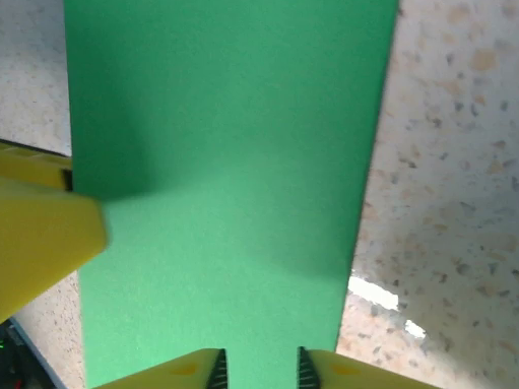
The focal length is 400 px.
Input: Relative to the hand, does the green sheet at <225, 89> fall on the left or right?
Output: In this image, the green sheet at <225, 89> sits on the gripper's left.
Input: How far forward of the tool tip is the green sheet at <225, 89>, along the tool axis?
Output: Moving straight along its axis, the tool tip reaches the level of the green sheet at <225, 89> after 4.9 cm.
